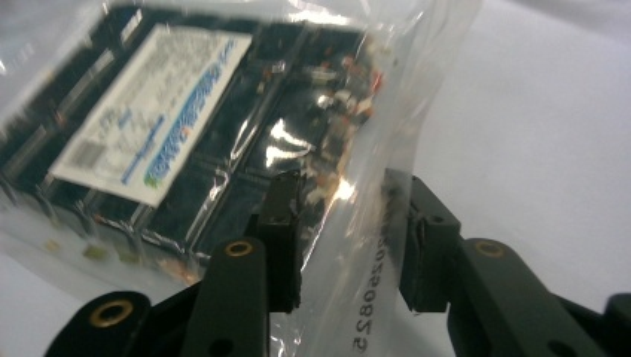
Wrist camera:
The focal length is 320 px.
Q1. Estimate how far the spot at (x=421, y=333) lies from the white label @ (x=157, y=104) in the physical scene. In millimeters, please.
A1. 147 mm

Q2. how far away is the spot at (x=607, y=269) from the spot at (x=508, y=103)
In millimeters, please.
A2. 76 mm

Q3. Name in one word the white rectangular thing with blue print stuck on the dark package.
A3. label

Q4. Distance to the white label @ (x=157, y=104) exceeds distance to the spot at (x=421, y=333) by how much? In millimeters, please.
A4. 39 mm

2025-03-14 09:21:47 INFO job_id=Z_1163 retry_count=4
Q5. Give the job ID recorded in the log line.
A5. Z_1163

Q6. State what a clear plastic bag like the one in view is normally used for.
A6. holding and protecting items

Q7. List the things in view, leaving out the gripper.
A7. a clear plastic bag holding a dark labelled package, on a white surface

